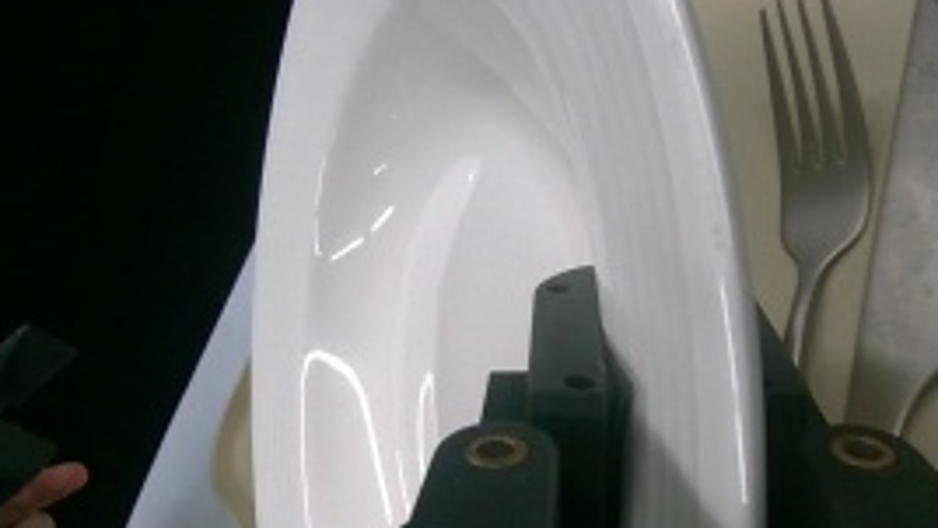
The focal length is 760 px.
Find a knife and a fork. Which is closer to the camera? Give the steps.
Knife: pixel (918, 246), depth ~ 15.9 cm
Fork: pixel (820, 141), depth ~ 18.6 cm
Depths: 15.9 < 18.6
Answer: knife
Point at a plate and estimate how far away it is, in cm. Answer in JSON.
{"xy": [498, 155], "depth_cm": 16.5}
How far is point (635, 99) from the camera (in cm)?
7.9
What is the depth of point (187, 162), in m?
0.558
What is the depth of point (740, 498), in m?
0.069
